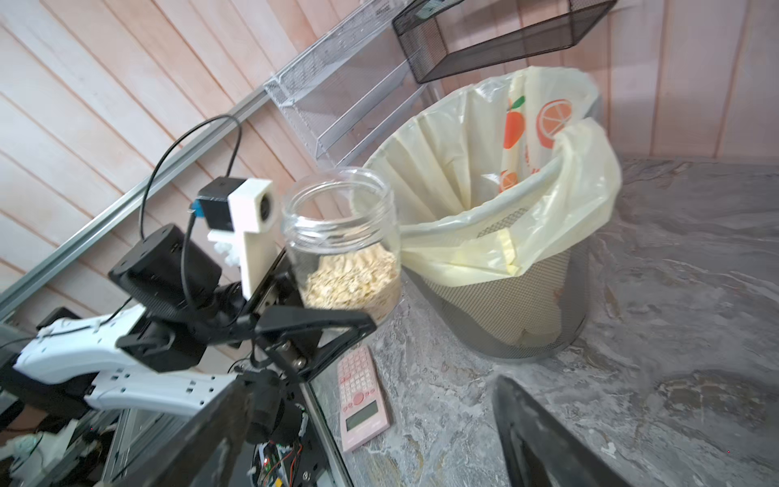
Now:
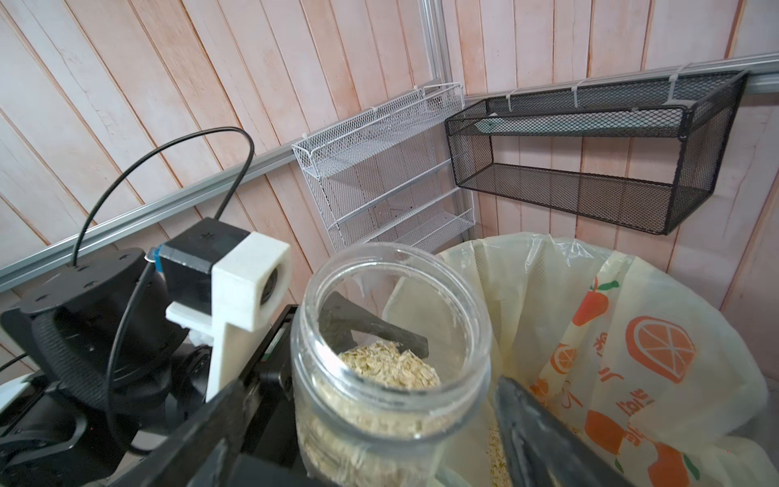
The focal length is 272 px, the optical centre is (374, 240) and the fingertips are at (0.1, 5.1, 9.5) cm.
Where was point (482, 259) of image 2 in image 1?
[427, 128]
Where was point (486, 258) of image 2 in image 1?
[429, 126]
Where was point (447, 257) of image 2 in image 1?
[399, 136]
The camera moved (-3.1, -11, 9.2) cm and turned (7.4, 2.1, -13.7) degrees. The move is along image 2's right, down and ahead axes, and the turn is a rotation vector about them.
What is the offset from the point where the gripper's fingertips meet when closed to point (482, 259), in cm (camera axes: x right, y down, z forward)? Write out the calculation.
Same point in image 1: (427, 128)
Lens distortion: small, but non-square pixels can throw off triangulation
Depth ~ 32.7 cm
Right of the camera = (x - centre x) * depth / focal length = (482 - 374) * 32.7 / 272 = 13.0 cm
Down from the camera = (y - centre y) * depth / focal length = (259 - 240) * 32.7 / 272 = 2.3 cm
From the fingertips = (right, down, depth) - fingertips = (13.0, 2.3, 32.7) - (0.1, 5.1, 9.5) = (12.9, -2.8, 23.2) cm
Between the fingers? no
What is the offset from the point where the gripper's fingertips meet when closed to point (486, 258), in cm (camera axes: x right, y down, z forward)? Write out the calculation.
Same point in image 1: (429, 126)
Lens distortion: small, but non-square pixels can throw off triangulation
Depth ~ 32.5 cm
Right of the camera ~ 13.5 cm
Down from the camera ~ 2.0 cm
From the fingertips = (right, down, depth) - fingertips = (13.5, 2.0, 32.5) - (0.1, 5.1, 9.5) = (13.4, -3.1, 23.0) cm
Between the fingers? no
